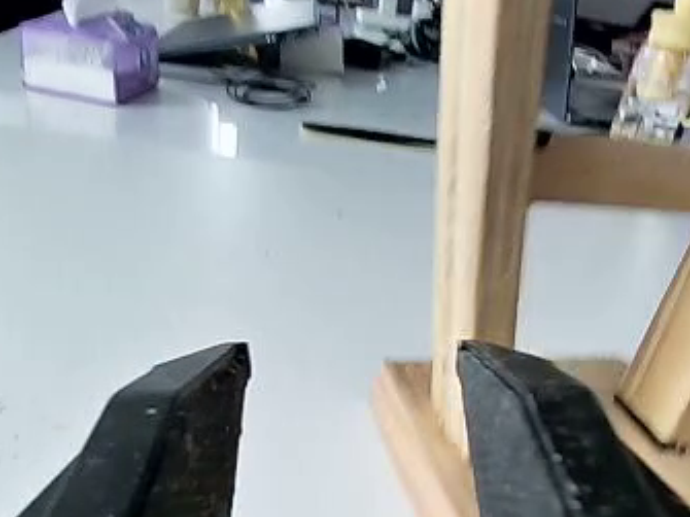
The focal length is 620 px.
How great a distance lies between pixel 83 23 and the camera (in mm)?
629

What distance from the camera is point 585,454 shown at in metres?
0.06

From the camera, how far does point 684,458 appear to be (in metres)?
0.26

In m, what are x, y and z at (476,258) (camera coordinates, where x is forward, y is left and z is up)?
(0.215, -0.045, 0.000)

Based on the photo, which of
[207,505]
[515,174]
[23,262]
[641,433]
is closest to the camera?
[207,505]

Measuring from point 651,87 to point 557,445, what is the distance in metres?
0.84

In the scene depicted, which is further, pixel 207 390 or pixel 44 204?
pixel 44 204

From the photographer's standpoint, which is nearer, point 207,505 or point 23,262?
point 207,505

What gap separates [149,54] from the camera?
685 mm

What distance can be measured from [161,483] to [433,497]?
0.584ft

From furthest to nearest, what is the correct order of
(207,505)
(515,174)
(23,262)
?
(23,262) → (515,174) → (207,505)

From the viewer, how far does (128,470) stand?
2.42 inches

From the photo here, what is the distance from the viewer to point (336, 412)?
0.28 meters

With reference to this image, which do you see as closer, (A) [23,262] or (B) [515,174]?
(B) [515,174]

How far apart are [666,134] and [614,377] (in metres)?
0.61

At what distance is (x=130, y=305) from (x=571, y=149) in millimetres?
226

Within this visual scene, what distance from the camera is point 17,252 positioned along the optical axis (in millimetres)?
352

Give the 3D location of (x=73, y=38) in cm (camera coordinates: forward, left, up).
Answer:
(61.3, 25.7, 20.6)

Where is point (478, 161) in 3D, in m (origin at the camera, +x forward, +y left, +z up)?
(0.203, -0.042, 0.030)

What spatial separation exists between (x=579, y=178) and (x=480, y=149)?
0.04 m

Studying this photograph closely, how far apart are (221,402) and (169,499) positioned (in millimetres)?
24

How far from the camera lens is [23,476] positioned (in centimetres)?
21.6

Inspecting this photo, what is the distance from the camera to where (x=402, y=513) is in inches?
9.10
